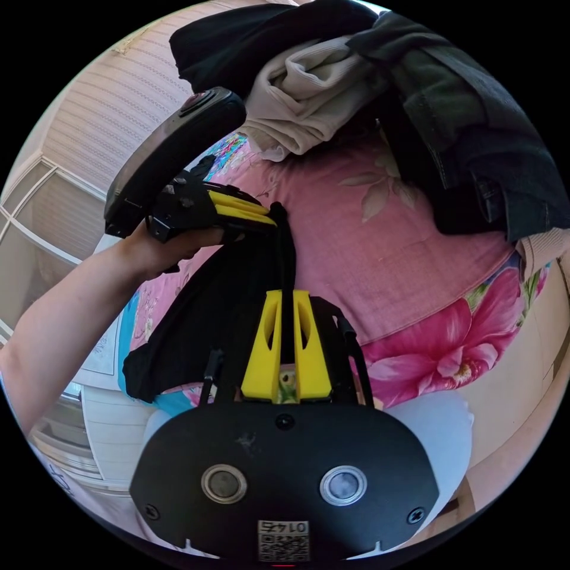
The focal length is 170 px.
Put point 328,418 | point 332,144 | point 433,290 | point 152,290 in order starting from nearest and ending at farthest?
point 328,418 → point 433,290 → point 332,144 → point 152,290

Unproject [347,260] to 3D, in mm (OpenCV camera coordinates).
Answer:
(68, -33, 174)

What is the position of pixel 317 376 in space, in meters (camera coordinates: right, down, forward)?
(0.013, 0.036, 0.063)

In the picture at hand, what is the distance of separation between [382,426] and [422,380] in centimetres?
13.9

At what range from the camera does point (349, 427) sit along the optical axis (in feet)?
0.132

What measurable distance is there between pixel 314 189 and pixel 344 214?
0.263ft

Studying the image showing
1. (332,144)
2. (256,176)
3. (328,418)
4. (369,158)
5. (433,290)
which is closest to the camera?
(328,418)

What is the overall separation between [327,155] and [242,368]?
1.149 ft

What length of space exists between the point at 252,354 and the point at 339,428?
0.048 m

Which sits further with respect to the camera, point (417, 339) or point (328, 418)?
point (417, 339)

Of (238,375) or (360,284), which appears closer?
(238,375)

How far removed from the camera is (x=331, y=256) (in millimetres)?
185

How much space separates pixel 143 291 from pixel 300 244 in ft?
3.178

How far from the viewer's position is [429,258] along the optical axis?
0.129m

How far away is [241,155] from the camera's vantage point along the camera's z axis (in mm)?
512

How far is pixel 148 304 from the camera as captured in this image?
0.571 m

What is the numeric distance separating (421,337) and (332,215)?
0.577ft

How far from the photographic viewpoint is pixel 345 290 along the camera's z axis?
0.168 metres

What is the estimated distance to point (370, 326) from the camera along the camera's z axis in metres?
0.150

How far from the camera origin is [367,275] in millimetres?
159

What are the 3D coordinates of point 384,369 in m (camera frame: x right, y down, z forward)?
(0.104, 0.083, 0.145)

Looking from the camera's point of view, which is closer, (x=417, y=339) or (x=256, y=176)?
(x=417, y=339)

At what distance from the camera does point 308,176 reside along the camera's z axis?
0.250 meters
